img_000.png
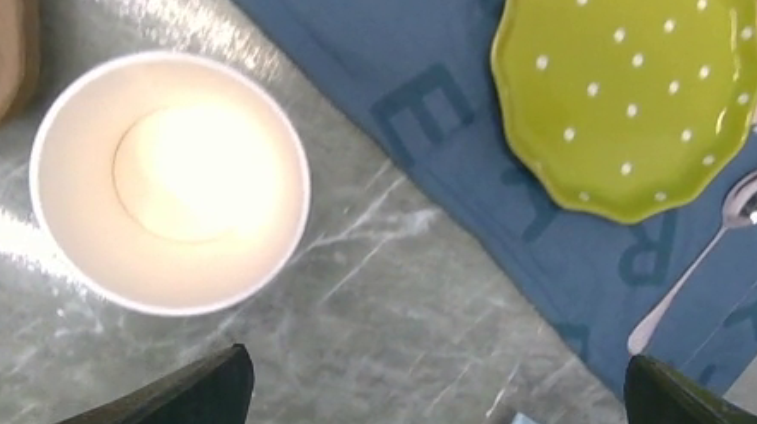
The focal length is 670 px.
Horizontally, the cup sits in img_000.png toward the left.
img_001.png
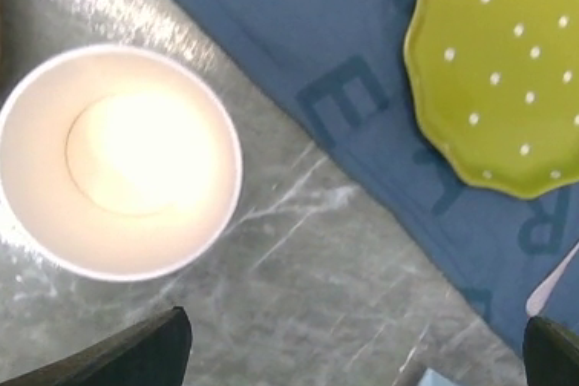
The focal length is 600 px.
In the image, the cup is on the left.
